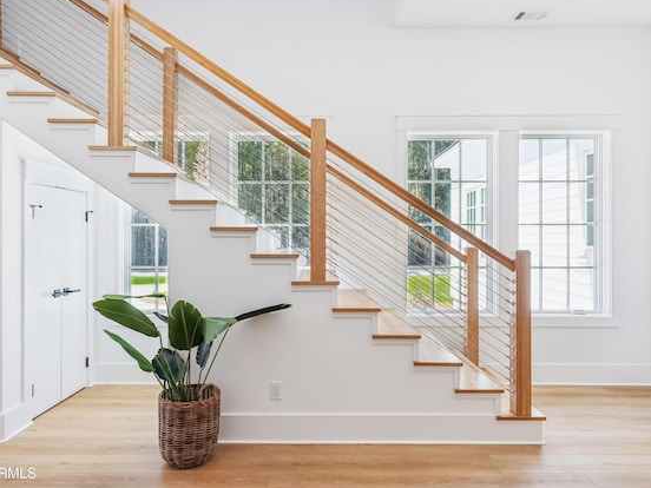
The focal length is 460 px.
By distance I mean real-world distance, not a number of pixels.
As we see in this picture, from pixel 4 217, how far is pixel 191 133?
177 centimetres

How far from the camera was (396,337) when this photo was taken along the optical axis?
303 cm

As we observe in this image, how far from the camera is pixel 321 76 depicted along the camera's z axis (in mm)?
4326

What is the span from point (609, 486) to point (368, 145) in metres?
3.09

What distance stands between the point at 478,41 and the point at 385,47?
878 millimetres

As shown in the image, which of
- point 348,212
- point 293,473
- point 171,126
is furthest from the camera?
point 348,212

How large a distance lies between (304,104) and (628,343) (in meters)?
3.81

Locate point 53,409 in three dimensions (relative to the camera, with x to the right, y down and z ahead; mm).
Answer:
(-2150, 1310, 3623)

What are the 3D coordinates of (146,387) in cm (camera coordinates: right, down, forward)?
(-164, 132, 422)

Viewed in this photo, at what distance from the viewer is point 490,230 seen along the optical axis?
4.46 m

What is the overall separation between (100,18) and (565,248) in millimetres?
4548

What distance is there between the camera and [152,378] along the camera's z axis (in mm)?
4333

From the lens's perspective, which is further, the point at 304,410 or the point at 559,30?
the point at 559,30

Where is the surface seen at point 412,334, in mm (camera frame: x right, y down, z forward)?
(570, 594, 3050)

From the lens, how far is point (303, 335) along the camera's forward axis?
3052mm

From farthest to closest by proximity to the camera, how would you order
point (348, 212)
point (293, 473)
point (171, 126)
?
point (348, 212)
point (171, 126)
point (293, 473)

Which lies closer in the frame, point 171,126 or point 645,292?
point 171,126

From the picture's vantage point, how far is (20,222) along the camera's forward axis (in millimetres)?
3238

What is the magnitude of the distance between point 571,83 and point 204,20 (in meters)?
3.50

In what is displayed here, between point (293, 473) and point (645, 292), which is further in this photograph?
point (645, 292)

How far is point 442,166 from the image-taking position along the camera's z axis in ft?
14.7

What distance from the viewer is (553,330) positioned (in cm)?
443

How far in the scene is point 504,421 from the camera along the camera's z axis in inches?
120
